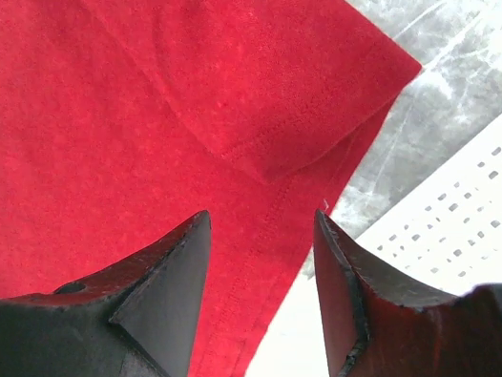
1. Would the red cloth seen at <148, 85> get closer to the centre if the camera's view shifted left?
yes
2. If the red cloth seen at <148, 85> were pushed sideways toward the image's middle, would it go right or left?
right
